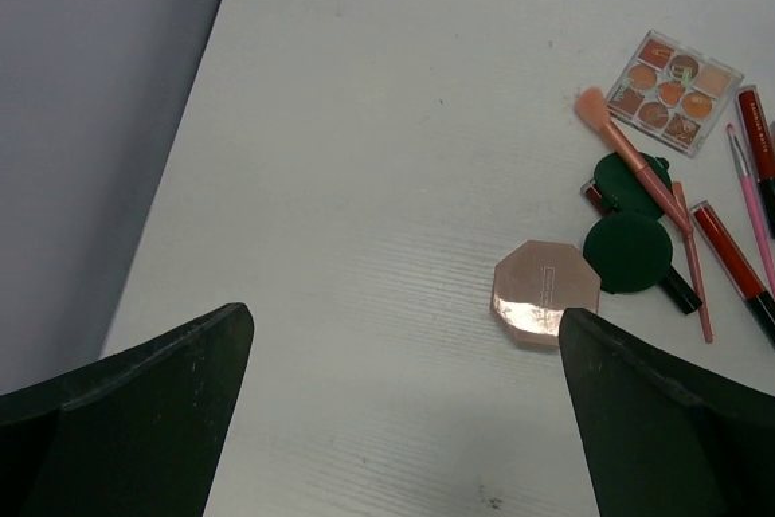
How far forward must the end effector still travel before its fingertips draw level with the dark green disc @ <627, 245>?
12.9 cm
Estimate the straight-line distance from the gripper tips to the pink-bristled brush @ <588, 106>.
26.1 cm
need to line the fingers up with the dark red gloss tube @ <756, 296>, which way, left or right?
right
